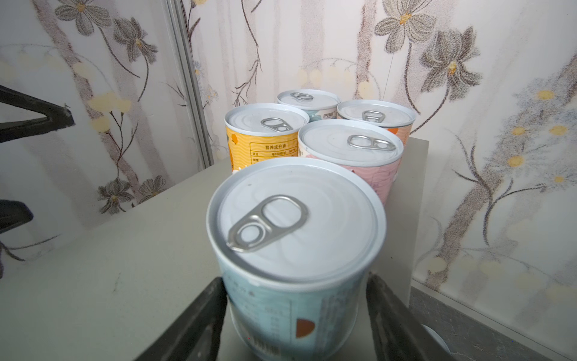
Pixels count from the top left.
If I'm looking through this camera, how far away is the light-blue can at column 293, row 250 (centimetres)? Round it. Format: JSON
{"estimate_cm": 7}

For this image, determine the depth of the surface at column 257, row 190. Use centimetres. Round it. Format: JSON
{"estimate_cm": 10}

camera to the pink can at column 349, row 150 distance pls
Use centimetres. Round it. Format: JSON
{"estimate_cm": 14}

distance from camera to the surface at column 99, row 201 (centimetres)? Round it. Format: JSON
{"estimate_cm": 58}

